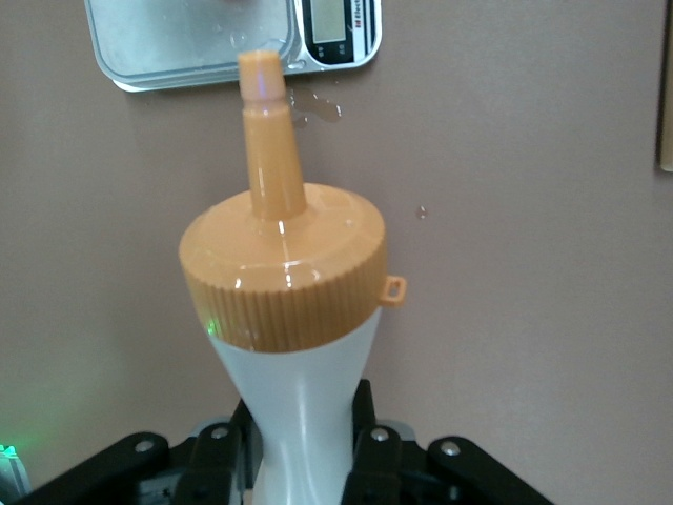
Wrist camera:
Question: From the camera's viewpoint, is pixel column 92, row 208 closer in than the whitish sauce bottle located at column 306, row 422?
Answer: No.

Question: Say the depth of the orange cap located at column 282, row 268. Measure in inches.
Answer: Around 3 in.

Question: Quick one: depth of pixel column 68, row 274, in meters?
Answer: Around 0.38 m.

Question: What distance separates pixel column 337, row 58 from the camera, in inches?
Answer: Around 11 in.

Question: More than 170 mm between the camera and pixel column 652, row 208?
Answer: Yes.

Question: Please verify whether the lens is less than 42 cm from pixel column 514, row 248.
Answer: Yes.

